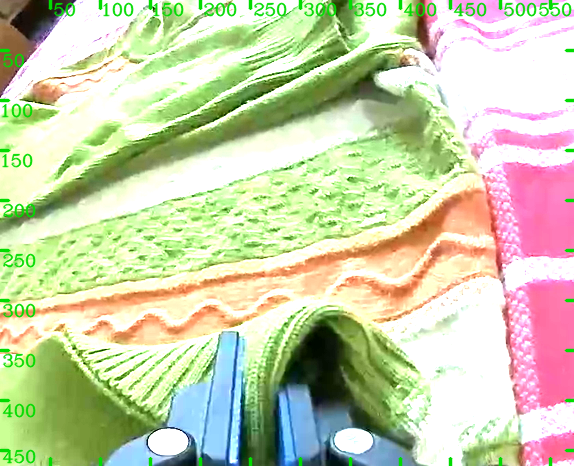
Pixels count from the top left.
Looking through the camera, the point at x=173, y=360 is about 0.124 metres away.
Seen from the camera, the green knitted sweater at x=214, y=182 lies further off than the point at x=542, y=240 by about 0.086 metres.
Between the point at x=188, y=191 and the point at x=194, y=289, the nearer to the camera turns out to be the point at x=194, y=289.
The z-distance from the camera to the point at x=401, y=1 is 0.187 metres.
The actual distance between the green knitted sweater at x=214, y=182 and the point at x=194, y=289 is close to 0.051 metres.
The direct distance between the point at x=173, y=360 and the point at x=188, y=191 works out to 0.100 metres.
